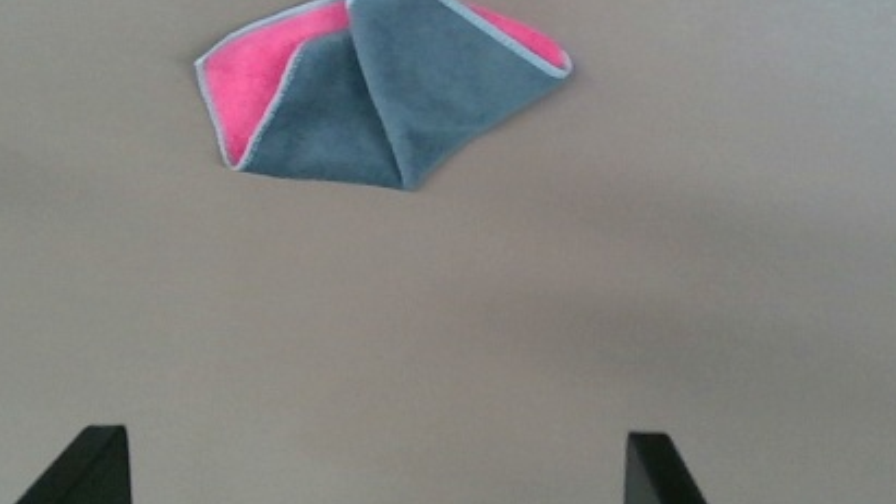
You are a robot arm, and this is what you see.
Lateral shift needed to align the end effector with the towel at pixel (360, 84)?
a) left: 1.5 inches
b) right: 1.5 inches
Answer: a
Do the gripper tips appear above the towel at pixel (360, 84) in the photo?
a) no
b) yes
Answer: a
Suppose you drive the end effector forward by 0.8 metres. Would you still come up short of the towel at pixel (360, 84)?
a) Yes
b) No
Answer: b
